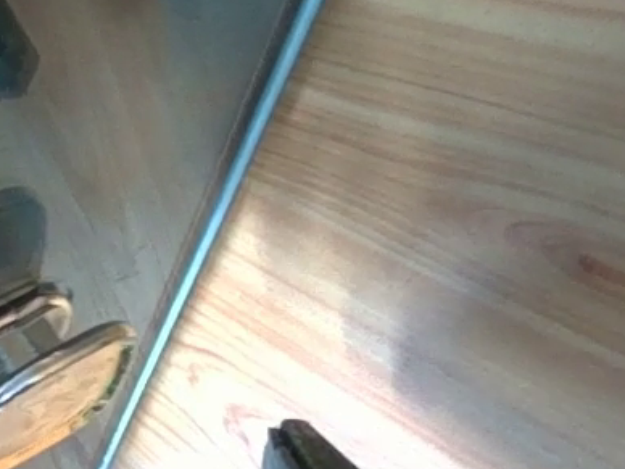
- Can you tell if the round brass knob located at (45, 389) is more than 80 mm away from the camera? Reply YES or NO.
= YES
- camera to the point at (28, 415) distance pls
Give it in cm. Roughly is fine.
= 15
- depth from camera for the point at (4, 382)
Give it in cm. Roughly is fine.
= 14
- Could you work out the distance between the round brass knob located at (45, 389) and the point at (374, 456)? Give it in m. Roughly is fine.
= 0.06
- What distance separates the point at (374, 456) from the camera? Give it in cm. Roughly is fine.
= 17
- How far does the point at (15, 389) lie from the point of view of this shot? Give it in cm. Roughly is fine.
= 14
